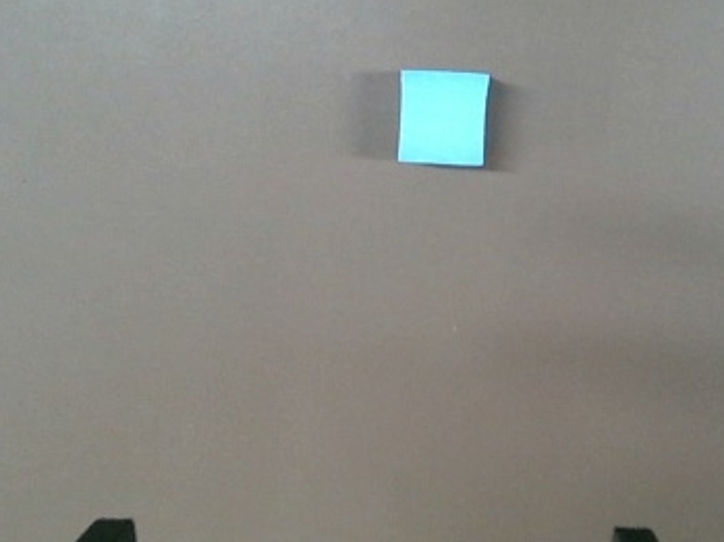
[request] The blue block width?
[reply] 6cm
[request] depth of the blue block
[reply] 54cm
